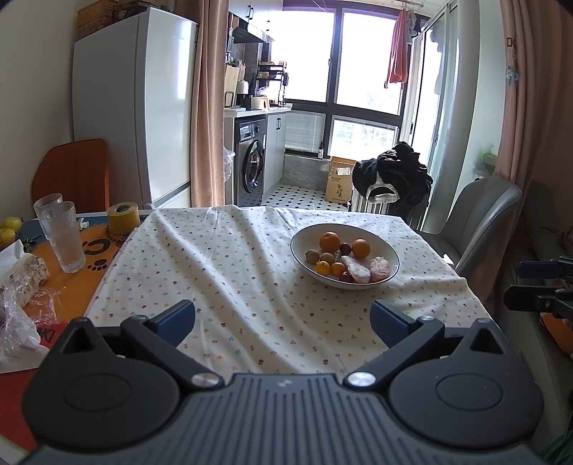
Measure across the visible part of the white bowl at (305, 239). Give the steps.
Actual size: about 20.4 cm
Opposite edges: (290, 243), (398, 270)
Apparent size = sqrt((398 - 290)^2 + (270 - 243)^2) = 111 px
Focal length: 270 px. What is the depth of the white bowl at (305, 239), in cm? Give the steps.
Distance = focal length * actual size / apparent size = 270 * 20.4 / 111 = 49.6 cm
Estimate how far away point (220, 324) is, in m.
0.35
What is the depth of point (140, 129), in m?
0.89
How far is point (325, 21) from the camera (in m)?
2.19
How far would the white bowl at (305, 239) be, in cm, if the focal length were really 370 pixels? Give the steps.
Distance = focal length * actual size / apparent size = 370 * 20.4 / 111 = 68.0 cm
